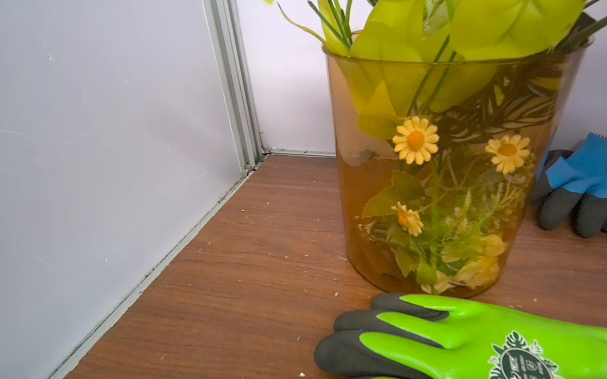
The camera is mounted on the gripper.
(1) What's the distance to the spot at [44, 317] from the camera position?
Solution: 27.9 cm
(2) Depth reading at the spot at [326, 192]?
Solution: 41.2 cm
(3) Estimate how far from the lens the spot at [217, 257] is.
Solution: 33.2 cm
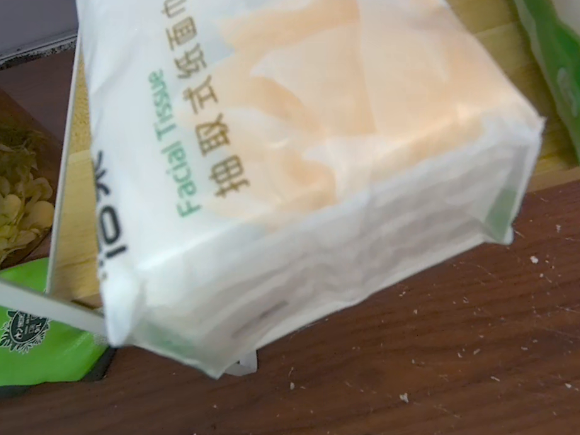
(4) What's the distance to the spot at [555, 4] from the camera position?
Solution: 10.8 cm
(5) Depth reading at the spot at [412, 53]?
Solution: 8.0 cm
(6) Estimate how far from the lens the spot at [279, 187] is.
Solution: 7.7 cm
